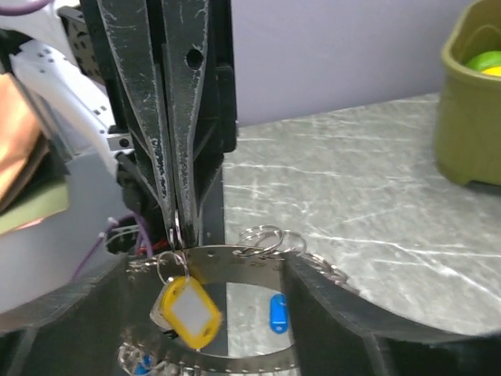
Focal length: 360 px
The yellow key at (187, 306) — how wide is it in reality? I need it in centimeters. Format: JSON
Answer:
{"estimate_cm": 2.1}
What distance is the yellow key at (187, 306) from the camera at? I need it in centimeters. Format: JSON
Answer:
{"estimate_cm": 15.6}
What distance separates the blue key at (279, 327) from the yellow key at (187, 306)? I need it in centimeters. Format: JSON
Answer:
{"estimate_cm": 27.6}
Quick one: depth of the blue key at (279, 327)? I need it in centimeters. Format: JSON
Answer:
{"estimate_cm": 40.4}
